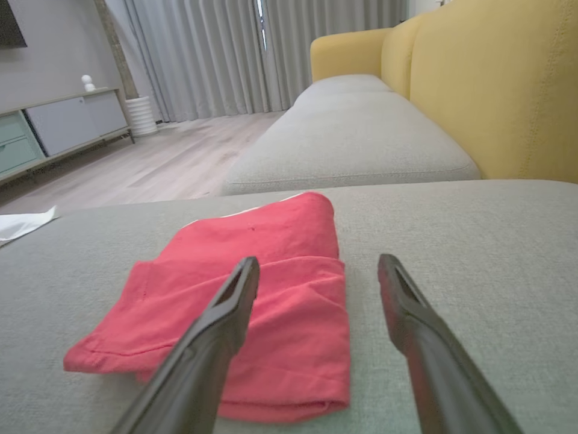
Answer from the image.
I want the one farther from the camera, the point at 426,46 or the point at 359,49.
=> point at 359,49
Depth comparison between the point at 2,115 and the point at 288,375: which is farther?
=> point at 2,115
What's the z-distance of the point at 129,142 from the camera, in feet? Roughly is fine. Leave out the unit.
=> 10
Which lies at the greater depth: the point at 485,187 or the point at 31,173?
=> point at 31,173
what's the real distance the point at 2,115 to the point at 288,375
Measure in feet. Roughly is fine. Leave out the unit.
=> 8
